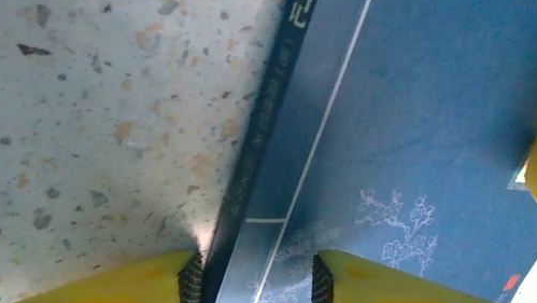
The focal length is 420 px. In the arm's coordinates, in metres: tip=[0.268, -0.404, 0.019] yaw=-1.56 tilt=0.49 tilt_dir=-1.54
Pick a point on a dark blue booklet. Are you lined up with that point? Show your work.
Dark blue booklet: pixel (434, 38)
Where the gripper would land: (254, 270)
Gap right in the image: about 0.041 m
Gap up in the image: about 0.049 m
Image right, in the arm's axes = (cos(yaw), sin(yaw)) = (cos(-1.56), sin(-1.56)) = (0.011, -1.000)
Image up, in the arm's axes = (-sin(yaw), cos(yaw)) = (1.000, 0.011)
Move = gap right * image right + gap up * image up = 0.041 * (0.011, -1.000) + 0.049 * (1.000, 0.011) = (0.049, -0.040) m
Goal = tip + move = (0.268, -0.404) + (0.049, -0.040) = (0.317, -0.444) m
Length of the move = sqrt(0.049^2 + (-0.040)^2) = 0.063 m
Lined up (within 0.02 m)? 0.063 >= 0.02, so no
